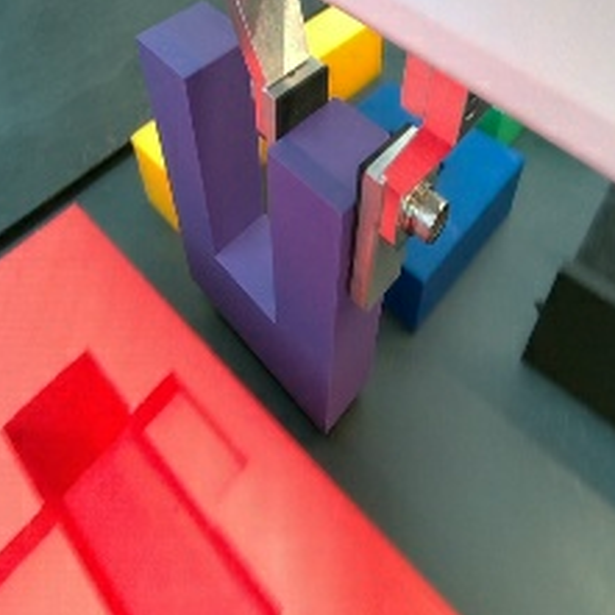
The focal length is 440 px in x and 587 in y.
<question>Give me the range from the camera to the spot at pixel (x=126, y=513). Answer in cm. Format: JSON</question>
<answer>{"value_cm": 17.5}</answer>
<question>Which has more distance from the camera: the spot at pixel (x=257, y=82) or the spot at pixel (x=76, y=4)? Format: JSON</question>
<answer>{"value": "spot at pixel (x=76, y=4)"}</answer>
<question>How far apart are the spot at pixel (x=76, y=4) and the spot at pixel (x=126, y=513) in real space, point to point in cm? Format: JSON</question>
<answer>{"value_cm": 26.4}</answer>
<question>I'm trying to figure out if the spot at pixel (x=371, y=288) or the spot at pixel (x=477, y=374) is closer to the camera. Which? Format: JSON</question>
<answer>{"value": "spot at pixel (x=371, y=288)"}</answer>
